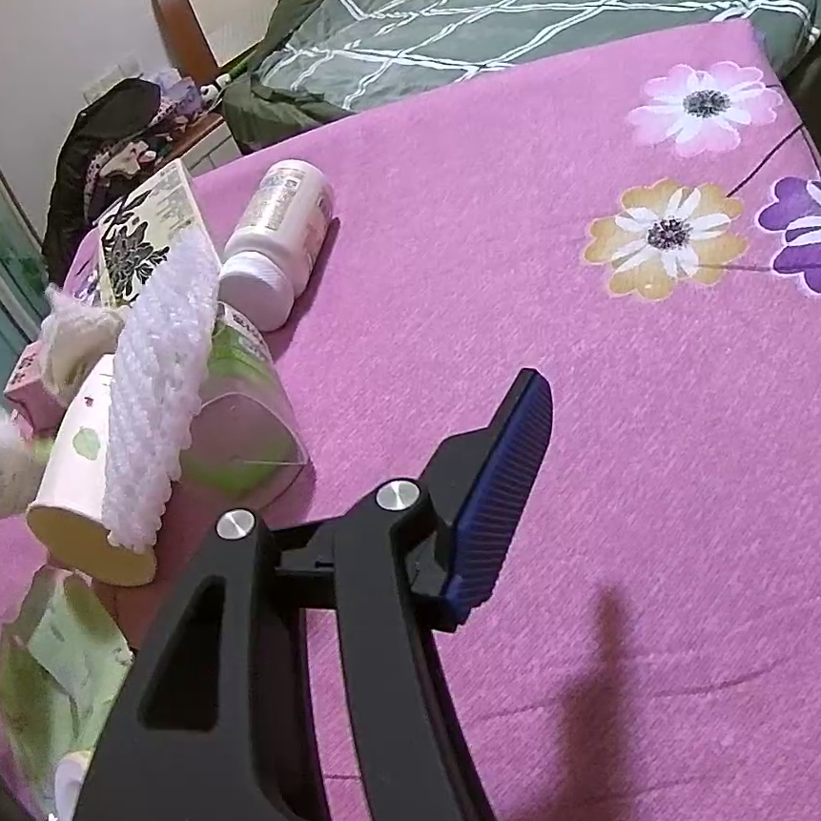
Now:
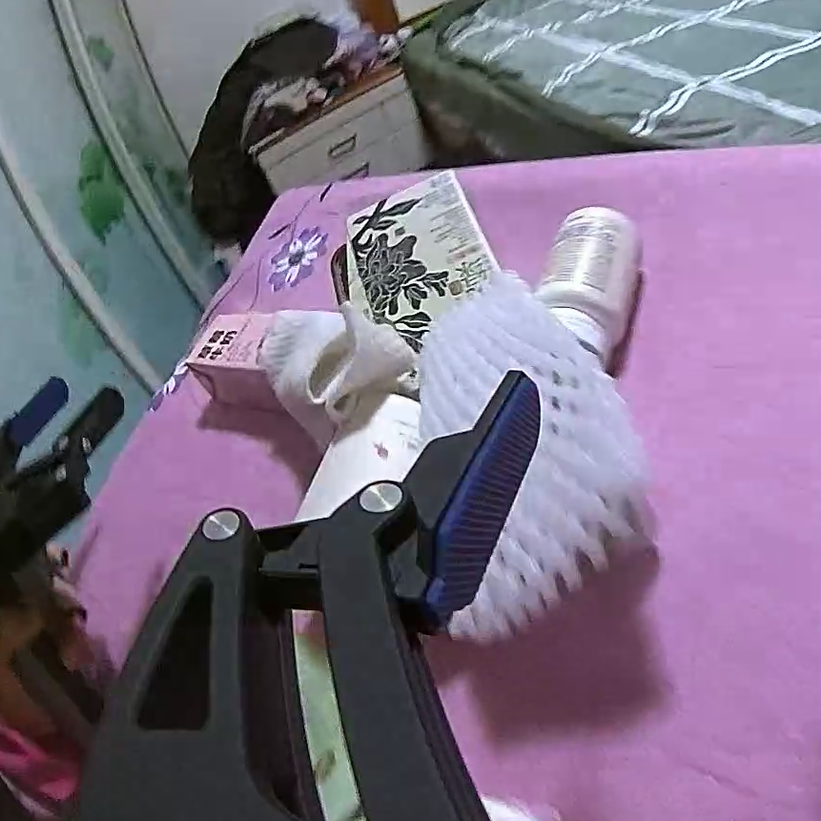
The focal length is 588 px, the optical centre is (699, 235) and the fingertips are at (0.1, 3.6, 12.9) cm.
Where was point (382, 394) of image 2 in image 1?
[99, 357]
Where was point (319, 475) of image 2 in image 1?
[56, 444]
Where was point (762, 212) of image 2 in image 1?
[446, 140]
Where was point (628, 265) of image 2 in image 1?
[312, 209]
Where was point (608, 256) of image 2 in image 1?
[287, 199]
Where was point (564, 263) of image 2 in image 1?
[250, 214]
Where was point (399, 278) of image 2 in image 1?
[133, 262]
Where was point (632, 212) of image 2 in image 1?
[328, 165]
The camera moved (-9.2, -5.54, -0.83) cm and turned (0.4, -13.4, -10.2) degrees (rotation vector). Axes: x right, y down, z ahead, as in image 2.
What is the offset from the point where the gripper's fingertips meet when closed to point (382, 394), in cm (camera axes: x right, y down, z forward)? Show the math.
Match in image 1: (99, 357)
Lens distortion: too large to triangulate
Depth ~ 21.0 cm
Right of the camera ~ -13.0 cm
Down from the camera ~ 6.5 cm
Offset = (right, down, depth) - fingertips = (-13.0, 6.5, 21.0) - (0.1, 3.6, 12.9) = (-13.1, 2.9, 8.1) cm
Between the fingers? no
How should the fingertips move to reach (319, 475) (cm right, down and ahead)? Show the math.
Match in image 1: (56, 444)
Lens distortion: too large to triangulate
Depth ~ 18.1 cm
Right of the camera ~ -14.9 cm
Down from the camera ~ 9.4 cm
Offset = (right, down, depth) - fingertips = (-14.9, 9.4, 18.1) - (0.1, 3.6, 12.9) = (-15.0, 5.8, 5.2) cm
Between the fingers? no
